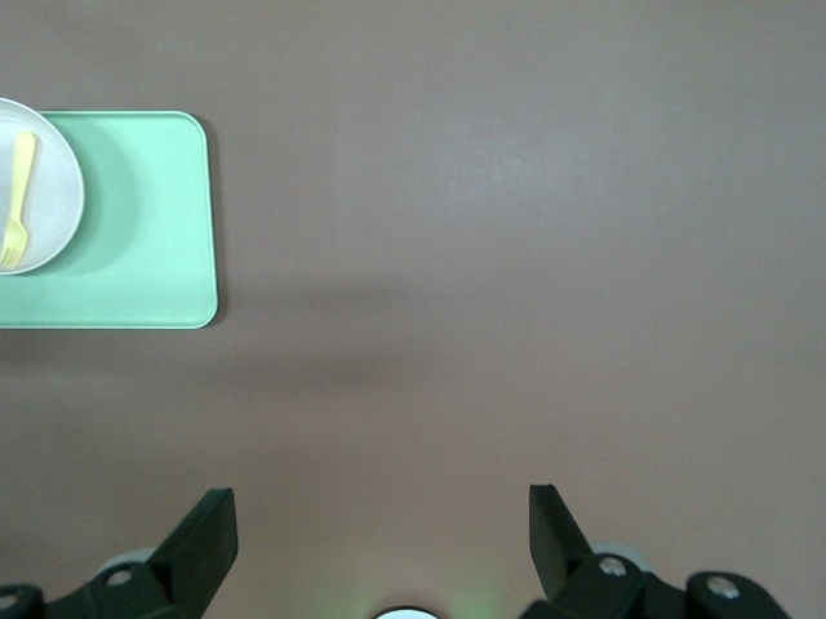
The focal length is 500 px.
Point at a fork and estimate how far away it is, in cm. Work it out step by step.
Position in the image: (16, 237)
Edge pixels: (11, 269), (29, 132)
Size in pixels = √((29 - 11)² + (269 - 132)²) = 138 px
Real size ≈ 17.0 cm
Depth = focal length × real size / size in pixels = 500 × 17.0 / 138 = 61.6 cm
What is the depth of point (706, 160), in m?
0.602
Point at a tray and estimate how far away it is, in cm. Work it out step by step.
Position in the image: (136, 270)
Edge pixels: (109, 112), (109, 326)
Size in pixels = 326 - 112 = 214 px
Real size ≈ 26.6 cm
Depth = focal length × real size / size in pixels = 500 × 26.6 / 214 = 62.1 cm
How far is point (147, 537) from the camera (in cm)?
70.6
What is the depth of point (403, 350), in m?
0.651
